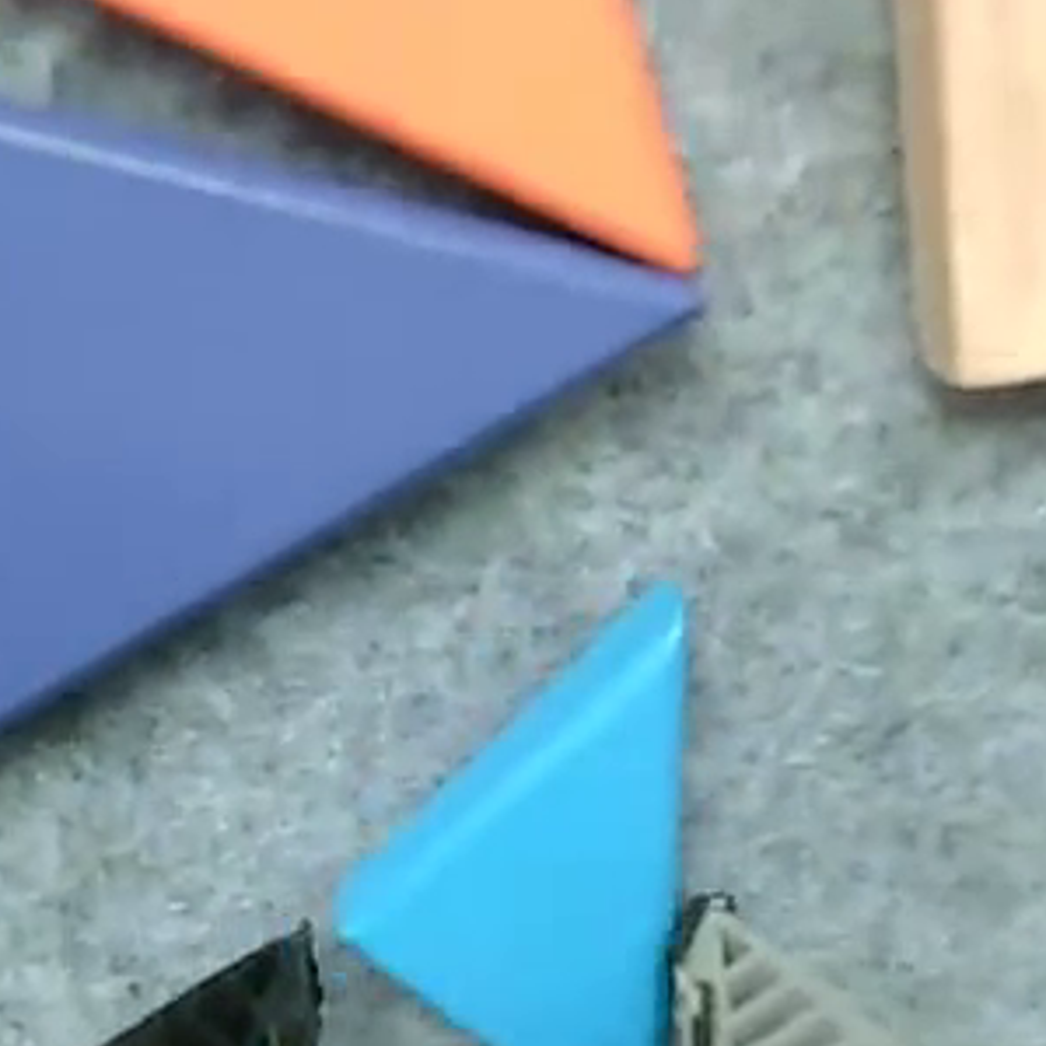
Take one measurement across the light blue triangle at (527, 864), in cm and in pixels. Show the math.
Physical size ≈ 2.2 cm
Endpoints: (376, 854), (676, 874)
Size in the image = √((676 - 376)² + (874 - 854)²) = 301 px
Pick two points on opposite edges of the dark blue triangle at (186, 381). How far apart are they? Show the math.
Physical size ≈ 2.9 cm
Endpoints: (27, 114), (291, 555)
Size in the image = √((291 - 27)² + (555 - 114)²) = 514 px
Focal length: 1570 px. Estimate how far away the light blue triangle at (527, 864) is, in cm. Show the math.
Distance = focal length × physical size / size in the image = 1570 × 2.2 / 301 = 11.5 cm
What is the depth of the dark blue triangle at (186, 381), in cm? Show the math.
Distance = focal length × physical size / size in the image = 1570 × 2.9 / 514 = 8.9 cm
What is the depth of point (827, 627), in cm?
11.2
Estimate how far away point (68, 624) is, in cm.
10.3
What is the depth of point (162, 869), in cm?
12.2
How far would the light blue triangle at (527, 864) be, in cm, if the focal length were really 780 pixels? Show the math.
Distance = focal length × physical size / size in the image = 780 × 2.2 / 301 = 5.7 cm
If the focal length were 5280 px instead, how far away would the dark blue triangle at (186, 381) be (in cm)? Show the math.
Distance = focal length × physical size / size in the image = 5280 × 2.9 / 514 = 29.8 cm
